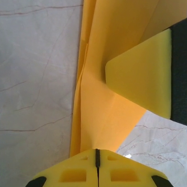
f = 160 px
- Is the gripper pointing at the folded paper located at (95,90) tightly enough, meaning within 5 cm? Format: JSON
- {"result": true}
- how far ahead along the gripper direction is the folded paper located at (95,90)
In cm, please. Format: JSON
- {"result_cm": 1.7}
